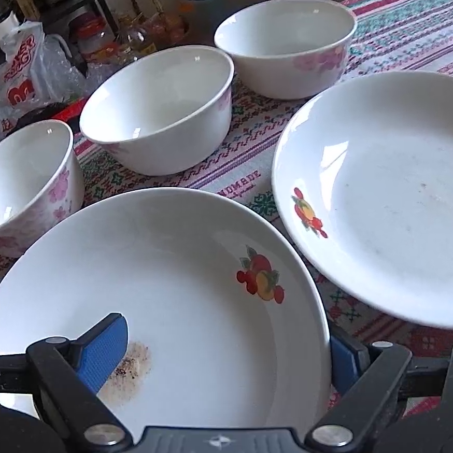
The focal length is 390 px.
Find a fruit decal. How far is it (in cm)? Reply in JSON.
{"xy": [257, 274], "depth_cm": 15.0}
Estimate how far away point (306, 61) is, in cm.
22.8
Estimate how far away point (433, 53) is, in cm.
27.3
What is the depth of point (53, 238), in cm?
17.4
